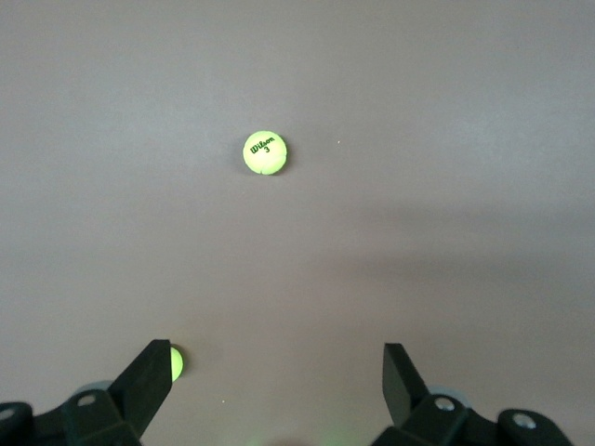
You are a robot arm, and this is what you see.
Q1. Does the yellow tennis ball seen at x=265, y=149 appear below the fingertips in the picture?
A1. no

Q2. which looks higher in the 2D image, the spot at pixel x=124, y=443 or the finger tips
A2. the finger tips

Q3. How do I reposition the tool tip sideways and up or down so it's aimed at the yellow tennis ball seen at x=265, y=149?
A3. left: 1.7 inches / up: 5.8 inches

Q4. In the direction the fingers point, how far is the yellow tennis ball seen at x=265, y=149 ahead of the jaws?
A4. 15.8 inches

